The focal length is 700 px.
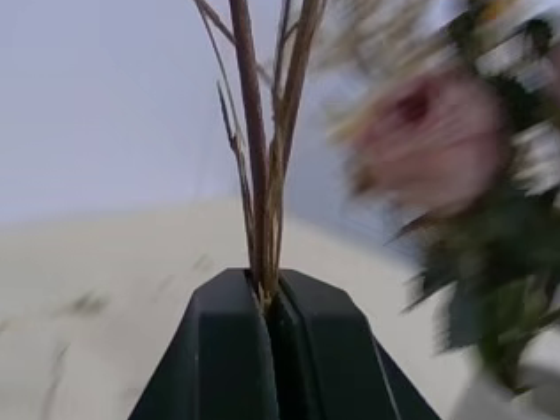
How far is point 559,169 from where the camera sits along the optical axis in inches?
8.26

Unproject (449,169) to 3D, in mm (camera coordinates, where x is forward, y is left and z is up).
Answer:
(212, -49, 12)

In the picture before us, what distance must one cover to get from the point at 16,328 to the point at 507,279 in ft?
1.209

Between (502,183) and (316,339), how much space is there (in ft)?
0.503

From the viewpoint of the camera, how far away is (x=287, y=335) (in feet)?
0.255

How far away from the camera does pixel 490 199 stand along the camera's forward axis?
217 mm

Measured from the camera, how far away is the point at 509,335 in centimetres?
24.4

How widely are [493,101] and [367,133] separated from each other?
3.7cm

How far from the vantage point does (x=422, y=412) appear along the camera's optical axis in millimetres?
69

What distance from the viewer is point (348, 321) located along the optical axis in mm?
78

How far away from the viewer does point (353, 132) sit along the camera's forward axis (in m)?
0.221

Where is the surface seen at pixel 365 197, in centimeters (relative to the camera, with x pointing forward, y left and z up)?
(22.9, -2.7, 0.4)

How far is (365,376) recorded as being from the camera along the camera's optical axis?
0.232ft

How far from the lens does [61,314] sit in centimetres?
51.9

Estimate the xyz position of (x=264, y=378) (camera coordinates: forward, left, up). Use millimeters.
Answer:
(68, 2, -17)
